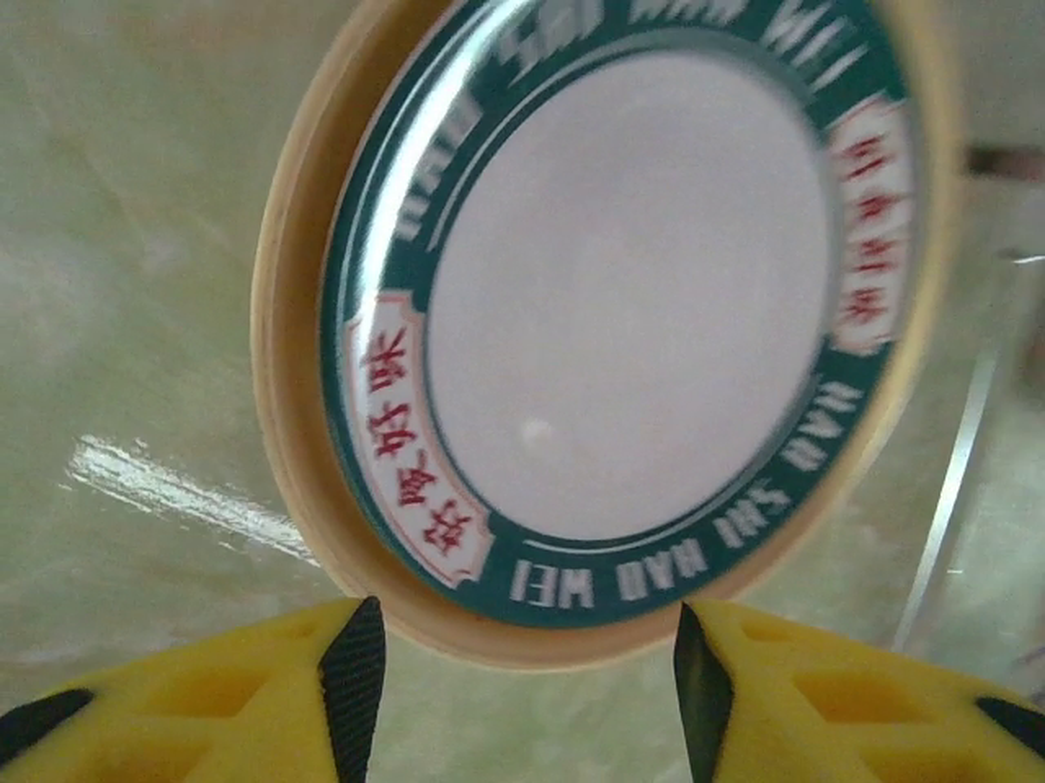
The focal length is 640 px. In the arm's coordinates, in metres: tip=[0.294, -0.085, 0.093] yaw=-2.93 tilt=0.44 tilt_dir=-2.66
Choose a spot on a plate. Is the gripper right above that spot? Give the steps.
Plate: pixel (600, 269)
Where the gripper would land: (421, 426)
Gap right in the image ≈ 0.052 m
Gap up in the image ≈ 0.030 m
Image right, in the arm's axes = (cos(yaw), sin(yaw)) = (cos(-2.93), sin(-2.93)) = (-0.978, -0.210)
Image up, in the arm's axes = (-sin(yaw), cos(yaw)) = (0.210, -0.978)
Move = gap right × image right + gap up × image up = 0.052 × (-0.978, -0.210) + 0.030 × (0.210, -0.978) = (-0.045, -0.040) m
New position = tip + move = (0.294, -0.085) + (-0.045, -0.040) = (0.249, -0.125) m
Distance to move = √((-0.045)² + (-0.040)²) = 0.060 m
Lined up (within 0.02 m)? 0.060 ≥ 0.02, so no
